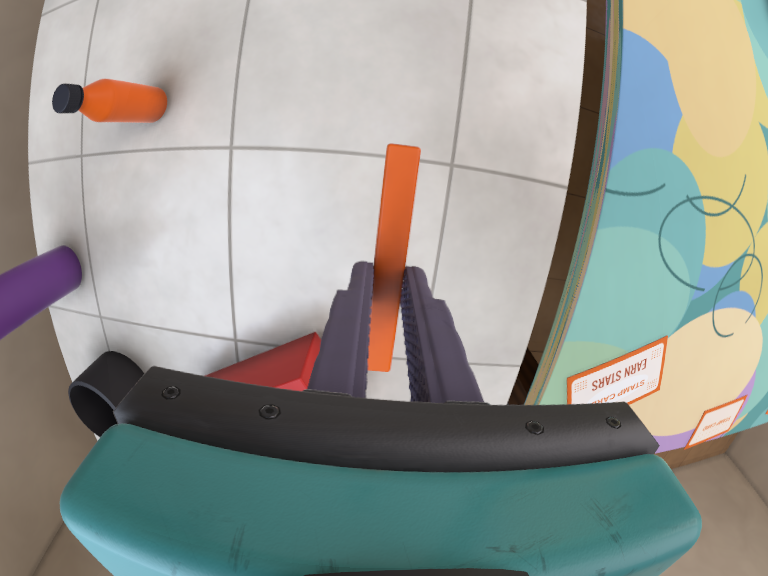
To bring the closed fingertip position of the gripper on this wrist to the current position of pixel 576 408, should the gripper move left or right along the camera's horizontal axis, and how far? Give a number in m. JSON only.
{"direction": "right", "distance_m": 0.047}

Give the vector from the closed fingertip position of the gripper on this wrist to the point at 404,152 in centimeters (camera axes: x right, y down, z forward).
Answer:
(0.9, -6.8, -3.2)

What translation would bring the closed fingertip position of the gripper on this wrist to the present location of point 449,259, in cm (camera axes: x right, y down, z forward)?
(6.6, -2.6, 15.4)

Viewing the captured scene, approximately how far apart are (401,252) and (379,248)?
0.041ft

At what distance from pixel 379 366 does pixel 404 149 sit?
133 mm

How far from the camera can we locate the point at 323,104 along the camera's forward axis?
0.304 meters

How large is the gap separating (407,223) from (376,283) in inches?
1.53

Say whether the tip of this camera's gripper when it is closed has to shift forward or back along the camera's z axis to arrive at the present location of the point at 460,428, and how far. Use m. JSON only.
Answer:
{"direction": "back", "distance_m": 0.137}

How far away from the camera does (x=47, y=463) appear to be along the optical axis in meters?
0.962

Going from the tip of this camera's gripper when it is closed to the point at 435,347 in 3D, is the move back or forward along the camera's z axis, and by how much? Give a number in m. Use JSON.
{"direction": "back", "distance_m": 0.087}

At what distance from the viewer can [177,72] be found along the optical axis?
0.924 ft

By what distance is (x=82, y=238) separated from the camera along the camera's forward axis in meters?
0.345

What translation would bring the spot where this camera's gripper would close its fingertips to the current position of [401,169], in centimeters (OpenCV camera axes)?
(0.7, -5.9, -2.9)

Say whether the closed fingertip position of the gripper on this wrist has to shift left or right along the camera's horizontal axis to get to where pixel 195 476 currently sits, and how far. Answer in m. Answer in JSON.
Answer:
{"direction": "left", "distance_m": 0.034}

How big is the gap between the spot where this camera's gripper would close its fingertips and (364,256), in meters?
0.157

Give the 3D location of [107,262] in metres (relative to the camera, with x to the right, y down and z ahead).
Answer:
(-0.352, -0.032, 0.358)

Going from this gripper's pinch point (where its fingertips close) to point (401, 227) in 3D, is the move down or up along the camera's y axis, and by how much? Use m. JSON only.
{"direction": "up", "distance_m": 0.030}

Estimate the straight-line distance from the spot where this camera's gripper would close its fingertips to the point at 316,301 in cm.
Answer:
18.7

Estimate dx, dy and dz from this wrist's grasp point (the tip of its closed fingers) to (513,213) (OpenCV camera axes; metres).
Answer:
(0.131, -0.073, 0.136)

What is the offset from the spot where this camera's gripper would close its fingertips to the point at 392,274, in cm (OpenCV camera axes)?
(0.3, -0.5, -0.6)
